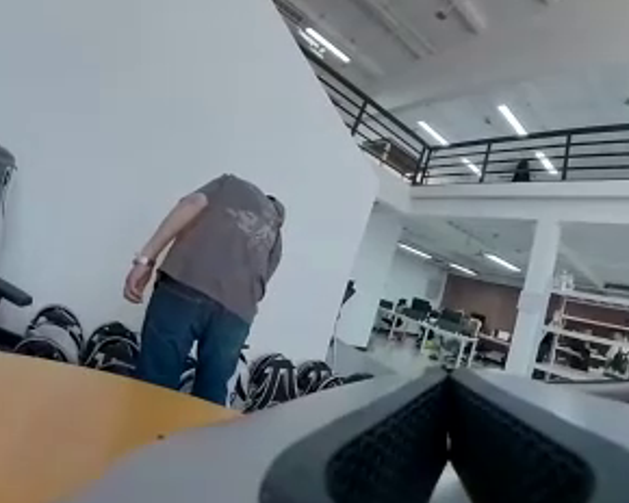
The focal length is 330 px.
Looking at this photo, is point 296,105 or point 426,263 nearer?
point 296,105

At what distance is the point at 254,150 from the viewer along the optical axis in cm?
250.1

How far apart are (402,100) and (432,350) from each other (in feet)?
20.143

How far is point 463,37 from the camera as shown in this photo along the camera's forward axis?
5.166 metres

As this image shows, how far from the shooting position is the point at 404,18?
214.74 inches

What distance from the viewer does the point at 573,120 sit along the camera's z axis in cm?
462.0

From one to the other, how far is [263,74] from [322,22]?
17.997ft

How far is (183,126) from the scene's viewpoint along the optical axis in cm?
223.4

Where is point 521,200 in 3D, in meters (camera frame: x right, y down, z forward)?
(2.541, -0.605, 3.471)

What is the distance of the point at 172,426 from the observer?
2.393 feet

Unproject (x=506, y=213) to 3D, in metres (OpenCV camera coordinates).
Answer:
(2.419, -0.453, 3.666)

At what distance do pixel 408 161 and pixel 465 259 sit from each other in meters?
3.112

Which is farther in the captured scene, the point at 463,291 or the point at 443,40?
the point at 463,291

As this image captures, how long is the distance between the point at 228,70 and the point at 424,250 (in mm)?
6377

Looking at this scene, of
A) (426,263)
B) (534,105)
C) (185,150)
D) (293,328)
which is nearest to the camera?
(185,150)

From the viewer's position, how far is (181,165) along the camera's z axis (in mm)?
2273

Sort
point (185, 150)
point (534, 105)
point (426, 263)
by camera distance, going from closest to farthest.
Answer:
point (185, 150) < point (534, 105) < point (426, 263)

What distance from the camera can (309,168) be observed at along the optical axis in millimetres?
2750

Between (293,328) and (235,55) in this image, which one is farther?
(293,328)

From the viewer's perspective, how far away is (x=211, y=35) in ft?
7.174

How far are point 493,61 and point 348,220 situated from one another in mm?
4410

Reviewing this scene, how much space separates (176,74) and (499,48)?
5318 mm

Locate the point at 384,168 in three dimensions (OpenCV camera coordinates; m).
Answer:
(1.118, -1.388, 5.269)
